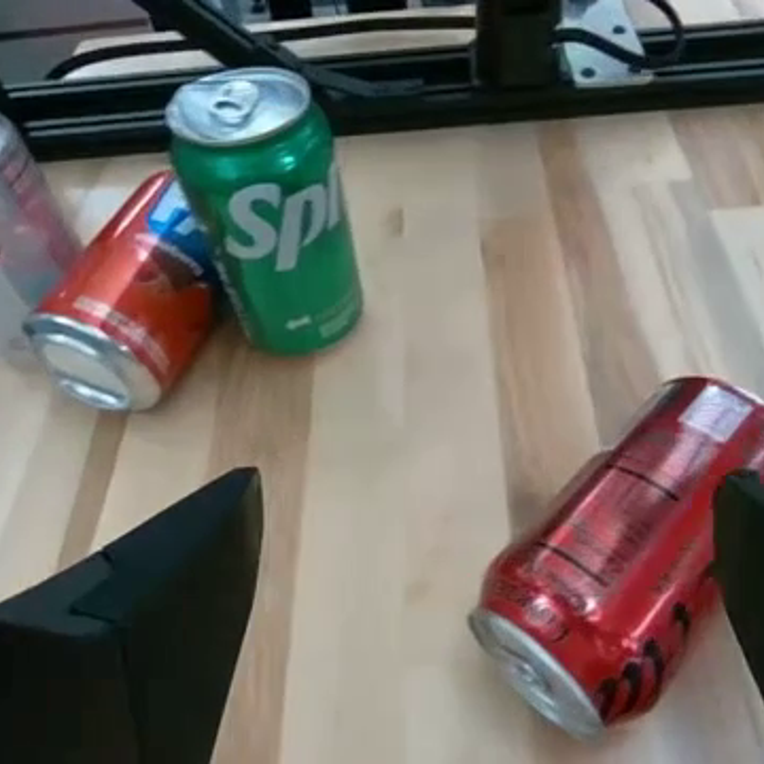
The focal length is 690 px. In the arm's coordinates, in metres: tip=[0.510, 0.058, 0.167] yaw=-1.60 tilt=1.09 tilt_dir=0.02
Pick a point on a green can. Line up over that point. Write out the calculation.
Green can: pixel (264, 206)
Going straight down, the gripper lands at: (507, 756)
Error right in the picture ~ -0.081 m
Error up in the picture ~ 0.171 m
Picture right, in the arm's axes = (cos(yaw), sin(yaw)) = (cos(-1.60), sin(-1.60)) = (-0.029, -1.000)
Picture up, in the arm's axes = (-sin(yaw), cos(yaw)) = (1.000, -0.029)
Move = error right * picture right + error up * picture up = -0.081 * (-0.029, -1.000) + 0.171 * (1.000, -0.029) = (0.173, 0.076) m
New position = tip + move = (0.510, 0.058) + (0.173, 0.076) = (0.683, 0.134) m
Length of the move = sqrt(0.173**2 + 0.076**2) = 0.189 m
Lined up before the move (within 0.02 m)? 0.189 >= 0.02, so no
